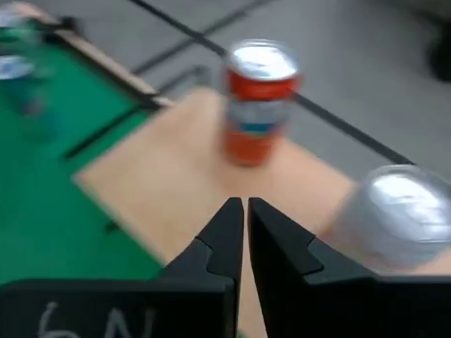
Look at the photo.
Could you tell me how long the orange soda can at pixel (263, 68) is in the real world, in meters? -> I'd put the orange soda can at pixel (263, 68) at 0.124 m.
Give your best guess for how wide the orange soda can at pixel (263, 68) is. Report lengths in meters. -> It measures about 0.054 m.
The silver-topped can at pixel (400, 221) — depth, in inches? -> Somewhere near 7.4 in.
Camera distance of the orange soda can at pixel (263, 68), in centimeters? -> Depth: 26.0 cm.
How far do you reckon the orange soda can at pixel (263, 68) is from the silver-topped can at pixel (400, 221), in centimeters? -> Around 15.1 cm.
